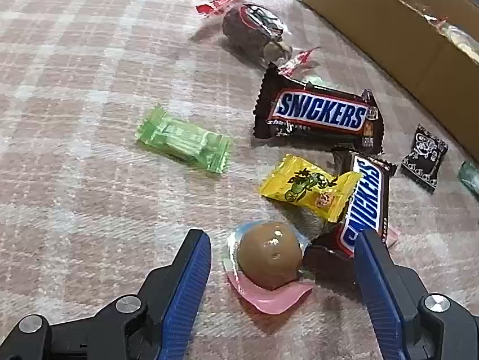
how long the green wrapped sweet near (x=184, y=140) is, in millimetres? Roughly is fine. Just the number.
Answer: 48
Can you tell how far the green wrapped sweet near (x=184, y=140) is from the camera, in millimetres? Roughly is fine. Just the number.
Answer: 169
How far would I have to move to get from the yellow packet near (x=309, y=187) to the bench near (x=7, y=123) in a straight line, in millimetres? Roughly is fine. Just the number.
Answer: 161
